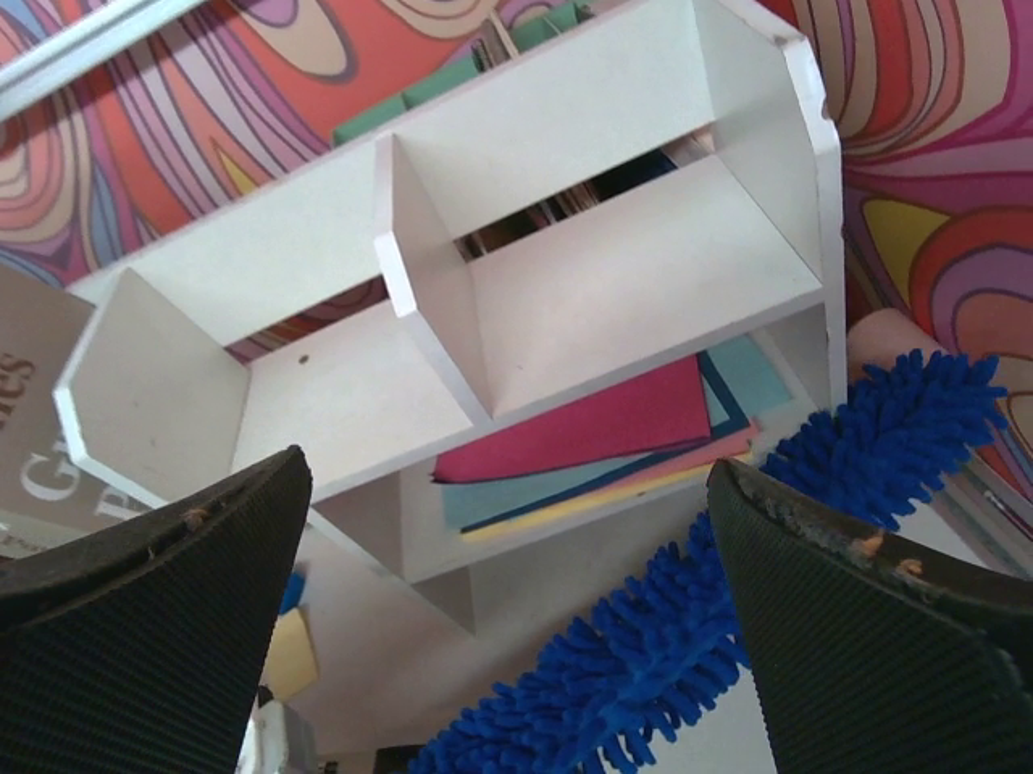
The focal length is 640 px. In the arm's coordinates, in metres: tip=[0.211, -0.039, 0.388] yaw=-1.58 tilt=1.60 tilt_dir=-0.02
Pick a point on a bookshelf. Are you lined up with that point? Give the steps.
Bookshelf: pixel (719, 250)
Going straight down, the gripper lands at: (698, 727)
Error right in the picture: about 0.071 m
Error up in the picture: about 0.216 m
Picture right, in the arm's axes = (cos(yaw), sin(yaw)) = (cos(-1.58), sin(-1.58)) = (-0.009, -1.000)
Picture up, in the arm's axes = (-sin(yaw), cos(yaw)) = (1.000, -0.009)
Move = error right * picture right + error up * picture up = 0.071 * (-0.009, -1.000) + 0.216 * (1.000, -0.009) = (0.215, -0.073) m
Goal = tip + move = (0.211, -0.039) + (0.215, -0.073) = (0.426, -0.112) m
Length of the move = sqrt(0.215^2 + (-0.073)^2) = 0.227 m
Lined up (within 0.02 m)? 0.227 >= 0.02, so no
